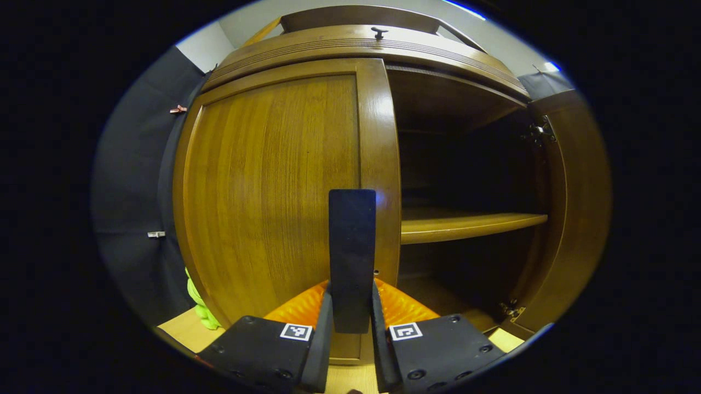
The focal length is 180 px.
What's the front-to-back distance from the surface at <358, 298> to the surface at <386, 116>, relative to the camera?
41 mm

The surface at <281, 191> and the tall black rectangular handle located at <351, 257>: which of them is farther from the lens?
the surface at <281, 191>

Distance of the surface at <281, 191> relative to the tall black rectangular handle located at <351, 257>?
98 mm

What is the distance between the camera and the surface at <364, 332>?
113 mm

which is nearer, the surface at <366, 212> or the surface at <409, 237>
the surface at <366, 212>

